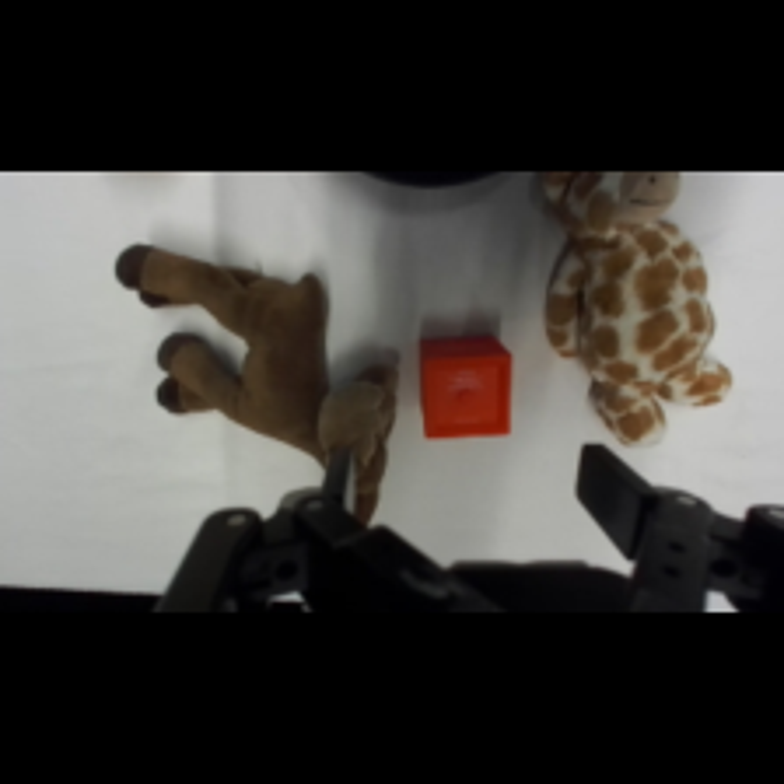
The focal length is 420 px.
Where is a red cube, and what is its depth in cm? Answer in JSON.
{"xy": [467, 386], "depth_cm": 27.7}
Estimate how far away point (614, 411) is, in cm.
29.3
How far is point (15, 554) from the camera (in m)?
0.394
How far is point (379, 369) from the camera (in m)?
0.306
